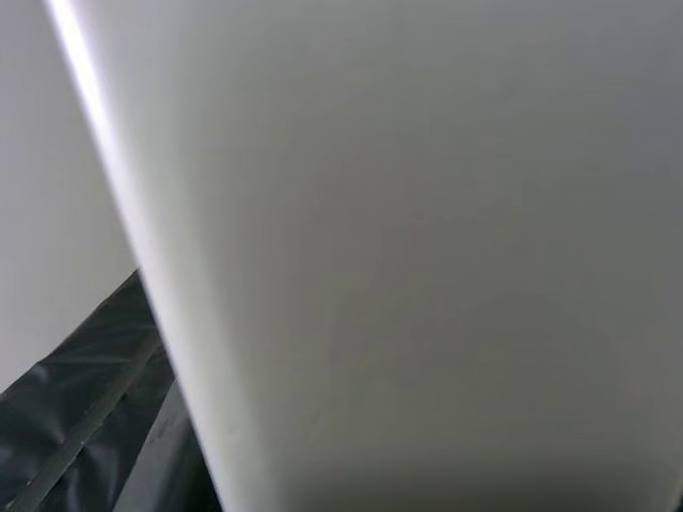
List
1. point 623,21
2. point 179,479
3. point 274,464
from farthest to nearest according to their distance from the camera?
point 179,479, point 274,464, point 623,21

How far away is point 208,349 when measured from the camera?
0.039 meters

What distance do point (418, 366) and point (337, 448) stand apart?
14mm

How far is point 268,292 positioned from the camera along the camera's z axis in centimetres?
3.6

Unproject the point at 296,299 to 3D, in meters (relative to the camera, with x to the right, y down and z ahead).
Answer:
(-0.004, 0.004, 0.036)

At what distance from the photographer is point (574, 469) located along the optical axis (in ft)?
0.140

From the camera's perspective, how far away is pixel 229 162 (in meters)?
0.031

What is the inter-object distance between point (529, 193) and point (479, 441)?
2.6cm

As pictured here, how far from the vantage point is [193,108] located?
2.9 centimetres

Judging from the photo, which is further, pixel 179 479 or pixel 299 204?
pixel 179 479

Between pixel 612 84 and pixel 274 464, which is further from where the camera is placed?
pixel 274 464

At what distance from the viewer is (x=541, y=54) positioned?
0.083 feet

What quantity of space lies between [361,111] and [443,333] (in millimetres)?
19

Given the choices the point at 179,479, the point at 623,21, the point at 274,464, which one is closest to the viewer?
the point at 623,21

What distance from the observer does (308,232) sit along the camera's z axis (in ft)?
0.107

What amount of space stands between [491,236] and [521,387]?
0.016 m

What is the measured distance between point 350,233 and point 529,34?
17 millimetres

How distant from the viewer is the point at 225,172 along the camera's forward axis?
31mm

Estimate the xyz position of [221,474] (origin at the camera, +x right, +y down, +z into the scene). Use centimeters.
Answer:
(-1.4, 2.5, 5.0)

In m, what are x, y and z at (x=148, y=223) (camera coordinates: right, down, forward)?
(-0.016, -0.003, 0.034)

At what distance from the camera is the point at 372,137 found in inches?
1.13
